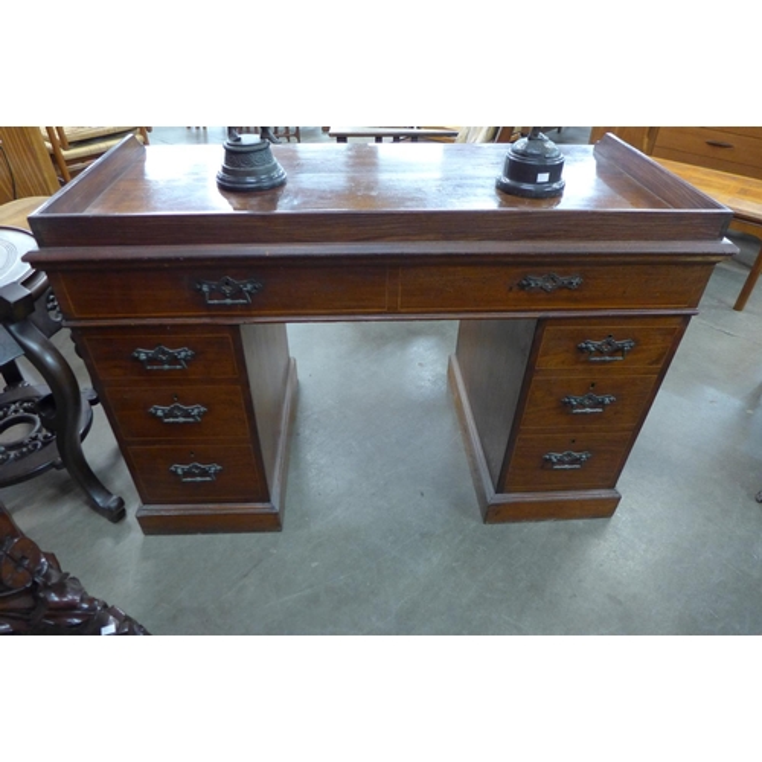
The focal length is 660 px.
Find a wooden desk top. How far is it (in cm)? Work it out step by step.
Position in the image: (366, 198)
Opposite edges: (31, 217), (720, 204)
Size in pixels = sqrt((720 - 31)^2 + (217 - 204)^2) = 689 px
Actual size: about 120.7 cm
Depth = focal length * actual size / size in pixels = 660 * 120.7 / 689 = 115.6 cm
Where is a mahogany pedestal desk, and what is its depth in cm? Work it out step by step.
Position in the image: (375, 258)
Opposite edges: (64, 313), (698, 300)
Size in pixels = sqrt((698 - 64)^2 + (313 - 300)^2) = 634 px
Actual size: about 113.8 cm
Depth = focal length * actual size / size in pixels = 660 * 113.8 / 634 = 118.5 cm
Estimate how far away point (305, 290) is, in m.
1.130
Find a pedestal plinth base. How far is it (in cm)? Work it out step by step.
Position in the image: (520, 500)
Opposite edges: (448, 378), (605, 517)
Size in pixels = sqrt((605 - 448)^2 + (517 - 378)^2) = 210 px
Actual size: about 47.9 cm
Depth = focal length * actual size / size in pixels = 660 * 47.9 / 210 = 150.5 cm
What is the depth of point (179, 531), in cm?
148.8
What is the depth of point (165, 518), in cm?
146.1
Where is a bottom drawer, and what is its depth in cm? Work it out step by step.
Position in the image: (197, 474)
Opposite edges: (131, 470), (264, 479)
Size in pixels = sqrt((264 - 131)^2 + (479 - 470)^2) = 133 px
Actual size: about 28.1 cm
Depth = focal length * actual size / size in pixels = 660 * 28.1 / 133 = 139.4 cm
